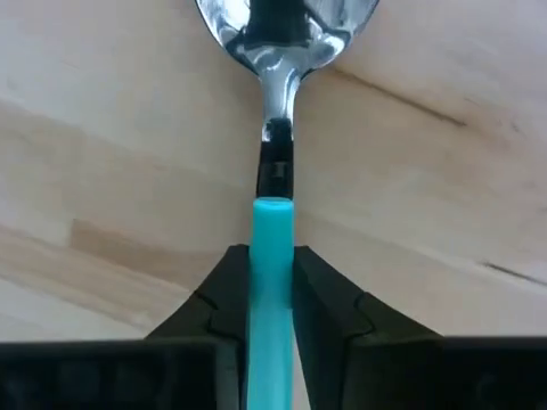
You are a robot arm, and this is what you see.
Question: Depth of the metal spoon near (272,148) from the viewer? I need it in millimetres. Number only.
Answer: 90

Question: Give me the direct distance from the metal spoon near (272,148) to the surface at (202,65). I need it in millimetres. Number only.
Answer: 28

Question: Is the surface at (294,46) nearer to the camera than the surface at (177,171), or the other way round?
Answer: surface at (294,46)

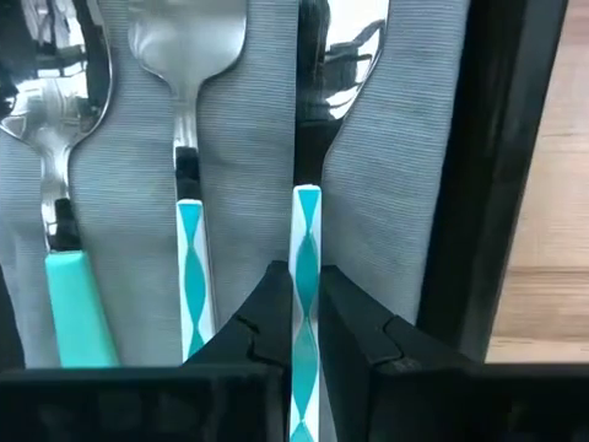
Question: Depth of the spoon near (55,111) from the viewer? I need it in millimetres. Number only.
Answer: 98

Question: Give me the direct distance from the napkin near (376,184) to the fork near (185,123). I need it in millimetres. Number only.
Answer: 51

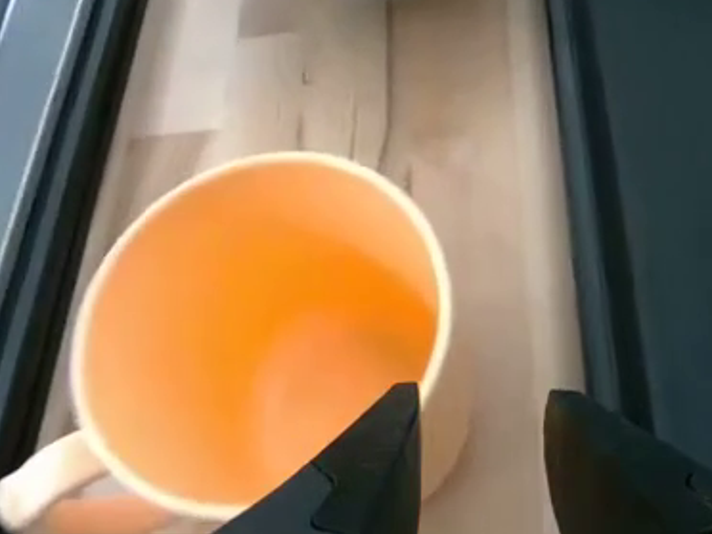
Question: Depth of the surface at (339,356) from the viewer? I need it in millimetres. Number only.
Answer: 206

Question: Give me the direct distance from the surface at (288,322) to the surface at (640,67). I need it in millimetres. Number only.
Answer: 200

